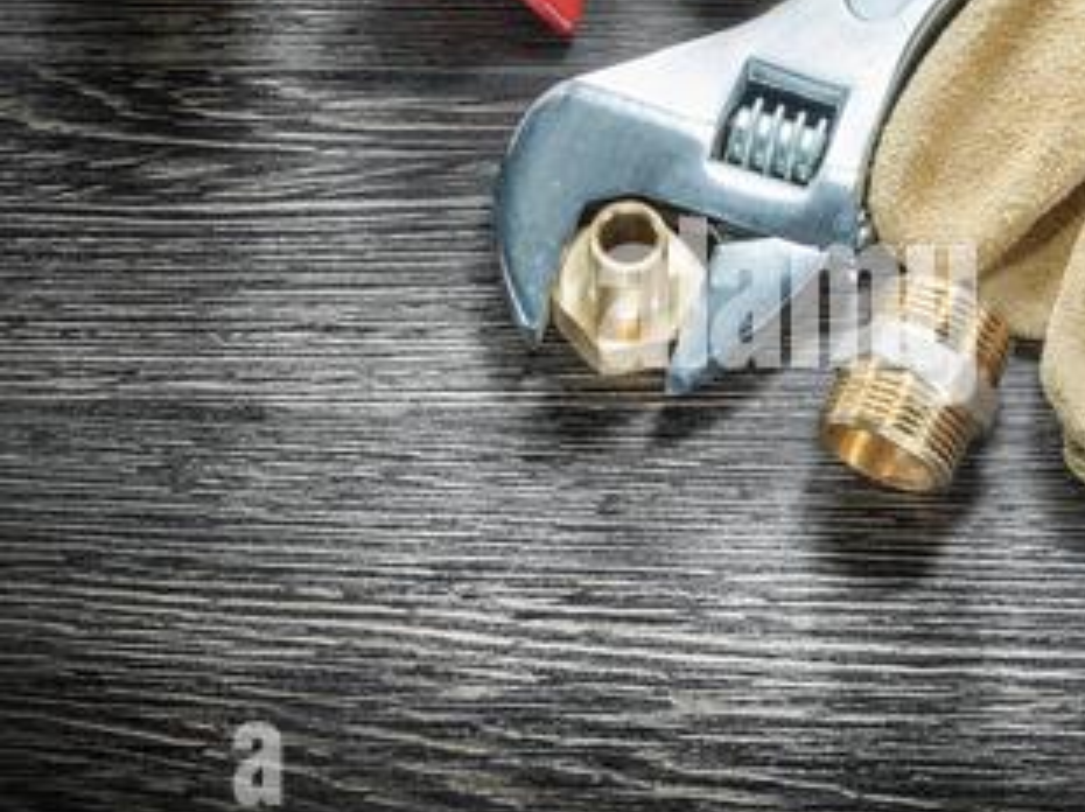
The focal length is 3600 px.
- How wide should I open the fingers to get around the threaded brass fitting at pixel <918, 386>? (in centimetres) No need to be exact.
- Around 3 cm across.
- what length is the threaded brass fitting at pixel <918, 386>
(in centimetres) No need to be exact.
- 4 cm or so.
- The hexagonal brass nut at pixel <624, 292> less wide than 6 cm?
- Yes.
